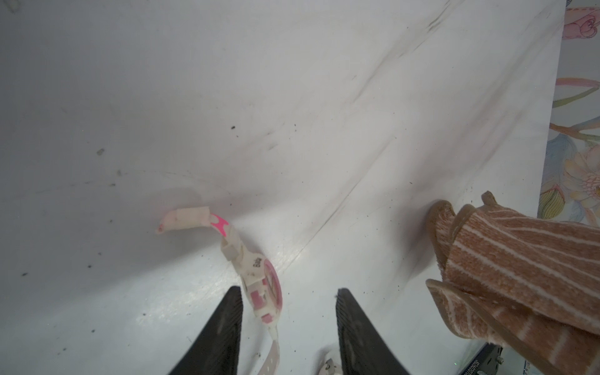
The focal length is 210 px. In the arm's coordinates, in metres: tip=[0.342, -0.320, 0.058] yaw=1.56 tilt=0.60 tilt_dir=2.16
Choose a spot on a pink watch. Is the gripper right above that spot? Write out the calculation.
Pink watch: at (264, 291)
Where the gripper would land: (263, 259)
Offset right in the image ≈ -0.009 m
Offset up in the image ≈ -0.002 m
Image right, in the arm's axes = (cos(yaw), sin(yaw)) = (cos(1.56), sin(1.56)) = (0.011, 1.000)
Image up, in the arm's axes = (-sin(yaw), cos(yaw)) = (-1.000, 0.011)
Move = offset right × image right + offset up × image up = -0.009 × (0.011, 1.000) + (-0.002) × (-1.000, 0.011) = (0.002, -0.009) m
New position = tip + move = (0.342, -0.320) + (0.002, -0.009) = (0.344, -0.329) m
Distance to move = √(0.002² + (-0.009)²) = 0.009 m
Lined up (within 0.02 m)? 0.009 < 0.02, so yes
